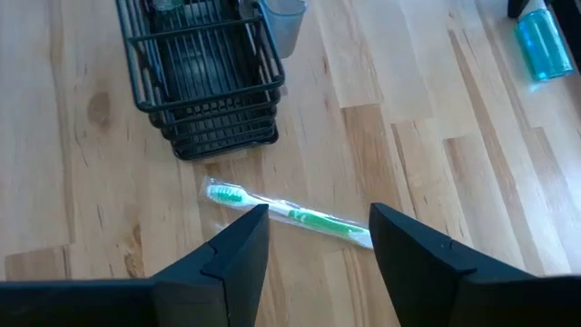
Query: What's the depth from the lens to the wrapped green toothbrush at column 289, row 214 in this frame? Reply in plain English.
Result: Depth: 23.1 cm.
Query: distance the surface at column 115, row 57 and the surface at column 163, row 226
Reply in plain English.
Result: It's about 14.8 cm.
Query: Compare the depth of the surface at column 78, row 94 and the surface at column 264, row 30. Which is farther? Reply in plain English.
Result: The farther one is the surface at column 78, row 94.
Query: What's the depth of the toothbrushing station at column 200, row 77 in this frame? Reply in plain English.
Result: 24.6 cm.
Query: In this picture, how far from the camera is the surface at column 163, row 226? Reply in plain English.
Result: It's roughly 22.1 cm from the lens.
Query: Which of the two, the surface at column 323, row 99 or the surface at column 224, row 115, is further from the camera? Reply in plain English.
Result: The surface at column 323, row 99 is further.
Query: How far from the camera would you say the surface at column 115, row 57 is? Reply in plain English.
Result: It's about 24.5 cm away.
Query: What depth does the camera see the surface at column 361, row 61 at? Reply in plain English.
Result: That's 27.8 cm.
